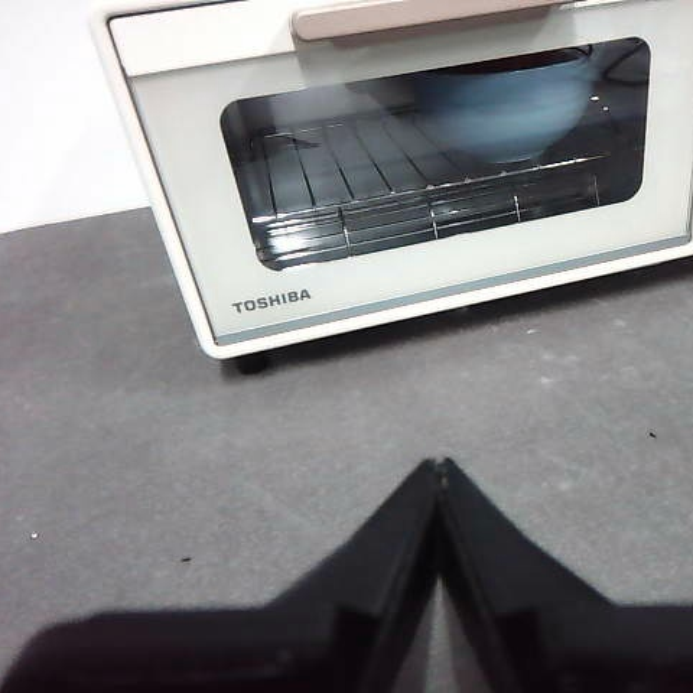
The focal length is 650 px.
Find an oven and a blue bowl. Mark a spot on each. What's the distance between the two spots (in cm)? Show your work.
Oven: at (588, 136), depth ~ 36.2 cm
Blue bowl: at (504, 116), depth ~ 34.6 cm
Gap in the image plane ~ 4.8 cm
Depth gap = 36.2 - 34.6 = 1.6 cm
Straight-line distance = sqrt(gap in the image plane**2 + depth gap**2) = sqrt(4.8**2 + 1.6**2) = 5.1 cm
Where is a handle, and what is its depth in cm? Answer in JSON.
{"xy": [308, 28], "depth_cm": 29.0}
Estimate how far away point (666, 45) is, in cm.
34.4
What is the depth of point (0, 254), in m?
0.64
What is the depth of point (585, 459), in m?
0.31
